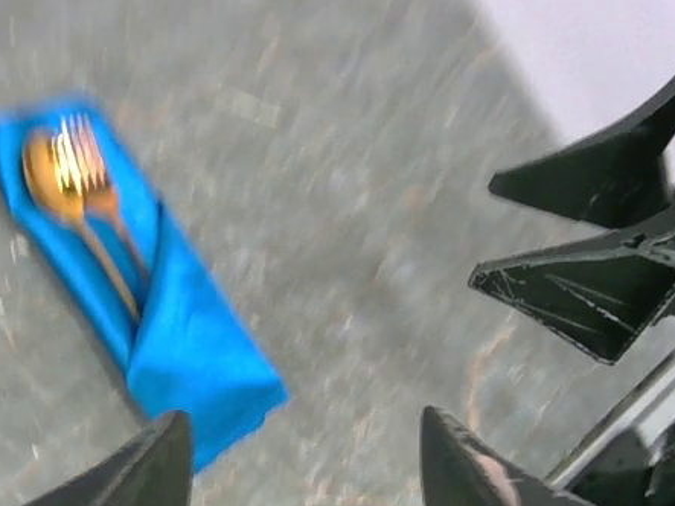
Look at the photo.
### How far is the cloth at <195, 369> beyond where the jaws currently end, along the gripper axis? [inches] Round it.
7

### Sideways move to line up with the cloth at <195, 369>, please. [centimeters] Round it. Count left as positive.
7

